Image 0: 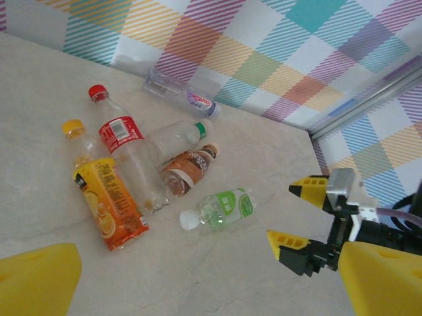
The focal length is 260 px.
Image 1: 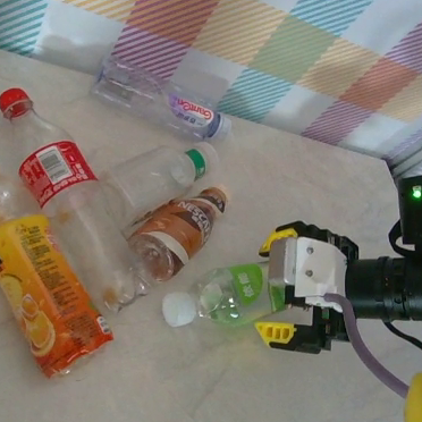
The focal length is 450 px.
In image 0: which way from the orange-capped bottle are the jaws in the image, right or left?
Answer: right
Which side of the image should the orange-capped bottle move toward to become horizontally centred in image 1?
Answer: right
